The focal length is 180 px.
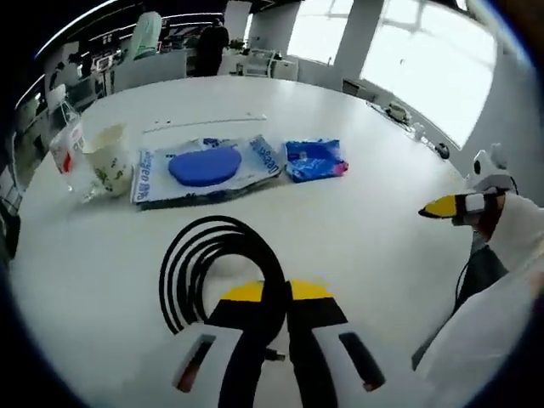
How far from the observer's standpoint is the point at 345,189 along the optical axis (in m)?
0.29

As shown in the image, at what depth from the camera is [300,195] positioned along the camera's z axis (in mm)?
254

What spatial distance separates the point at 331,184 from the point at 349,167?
0.297ft

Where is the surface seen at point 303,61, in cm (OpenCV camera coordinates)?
(53.2, -286.5, 281.8)

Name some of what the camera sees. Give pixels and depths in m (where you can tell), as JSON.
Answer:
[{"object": "black coiled cable", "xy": [204, 255]}, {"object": "blue lid", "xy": [204, 166], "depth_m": 0.234}, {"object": "white table", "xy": [382, 255], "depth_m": 0.212}, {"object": "thin white strip", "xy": [210, 121], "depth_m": 0.349}, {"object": "paper cup", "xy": [109, 157]}, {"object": "small blue packet", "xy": [314, 159], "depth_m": 0.310}]

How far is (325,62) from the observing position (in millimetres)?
2441

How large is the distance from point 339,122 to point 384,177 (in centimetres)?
26.4

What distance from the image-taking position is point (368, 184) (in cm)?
31.5

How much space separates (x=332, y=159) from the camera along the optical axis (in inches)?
12.63

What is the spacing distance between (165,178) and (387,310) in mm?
333

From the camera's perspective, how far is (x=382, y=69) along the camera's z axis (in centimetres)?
163.9

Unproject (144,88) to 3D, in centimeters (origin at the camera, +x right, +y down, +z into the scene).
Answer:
(-59.2, -50.8, 51.7)

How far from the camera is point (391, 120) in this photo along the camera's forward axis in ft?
3.12

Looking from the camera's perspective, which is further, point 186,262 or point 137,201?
point 137,201

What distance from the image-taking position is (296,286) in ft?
0.32

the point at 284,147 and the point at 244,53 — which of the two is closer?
the point at 284,147

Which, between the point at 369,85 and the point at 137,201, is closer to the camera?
the point at 137,201

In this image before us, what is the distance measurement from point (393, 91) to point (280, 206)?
8.338ft
